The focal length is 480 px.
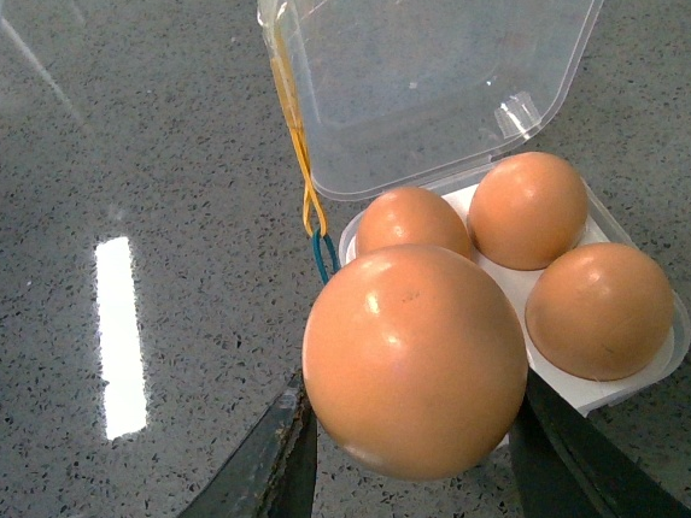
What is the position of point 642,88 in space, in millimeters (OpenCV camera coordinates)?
(167, -96, 266)

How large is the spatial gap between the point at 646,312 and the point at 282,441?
11.6 cm

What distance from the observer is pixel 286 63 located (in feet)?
0.436

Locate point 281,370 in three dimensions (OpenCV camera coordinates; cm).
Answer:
(-2.6, 4.6, 19.9)

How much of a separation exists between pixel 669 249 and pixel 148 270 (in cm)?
24.2

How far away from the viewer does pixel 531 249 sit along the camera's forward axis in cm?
16.6

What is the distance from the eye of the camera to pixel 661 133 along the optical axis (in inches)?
9.65

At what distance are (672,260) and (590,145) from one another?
75mm

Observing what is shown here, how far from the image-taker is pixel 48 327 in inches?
8.94

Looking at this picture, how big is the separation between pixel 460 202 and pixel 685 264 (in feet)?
0.348

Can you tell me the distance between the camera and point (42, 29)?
1.257 feet

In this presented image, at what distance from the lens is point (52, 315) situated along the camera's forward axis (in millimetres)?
231

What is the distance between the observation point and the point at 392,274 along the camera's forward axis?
3.28 inches

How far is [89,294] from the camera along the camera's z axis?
0.234 meters

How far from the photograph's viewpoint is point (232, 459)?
0.071m

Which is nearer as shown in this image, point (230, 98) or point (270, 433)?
point (270, 433)

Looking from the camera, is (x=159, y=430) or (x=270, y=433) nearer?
(x=270, y=433)

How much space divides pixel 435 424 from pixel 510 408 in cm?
1.5

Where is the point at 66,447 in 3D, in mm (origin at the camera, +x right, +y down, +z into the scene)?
(-112, 76, 193)

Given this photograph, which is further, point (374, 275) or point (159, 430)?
point (159, 430)

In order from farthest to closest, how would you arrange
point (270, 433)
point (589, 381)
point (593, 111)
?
point (593, 111) → point (589, 381) → point (270, 433)

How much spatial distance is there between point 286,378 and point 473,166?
0.115 m

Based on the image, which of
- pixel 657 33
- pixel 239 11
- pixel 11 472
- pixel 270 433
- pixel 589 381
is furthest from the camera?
pixel 239 11
